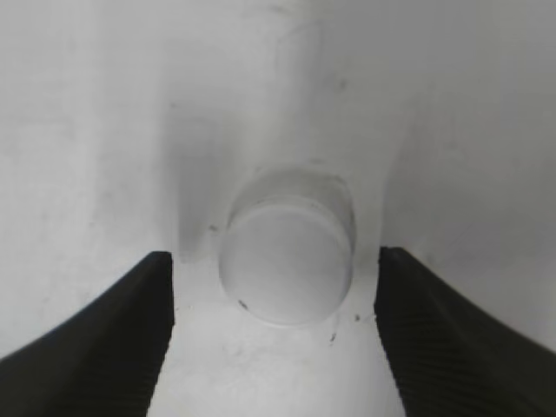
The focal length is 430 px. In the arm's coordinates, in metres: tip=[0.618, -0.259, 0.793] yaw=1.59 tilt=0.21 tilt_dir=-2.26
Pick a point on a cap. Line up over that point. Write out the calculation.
Cap: at (287, 261)
Where the gripper would land: (277, 278)
Gap right in the picture ≈ 0.002 m
Gap up in the picture ≈ 0.006 m
Picture right, in the arm's axes = (cos(yaw), sin(yaw)) = (cos(1.59), sin(1.59)) = (-0.019, 1.000)
Picture up, in the arm's axes = (-sin(yaw), cos(yaw)) = (-1.000, -0.019)
Move = gap right · picture right + gap up · picture up = 0.002 · (-0.019, 1.000) + 0.006 · (-1.000, -0.019) = (-0.006, 0.002) m
New position = tip + move = (0.618, -0.259) + (-0.006, 0.002) = (0.612, -0.257) m
Length of the move = √((-0.006)² + 0.002²) = 0.006 m
Lined up to begin with (within 0.02 m)? 0.006 < 0.02, so yes
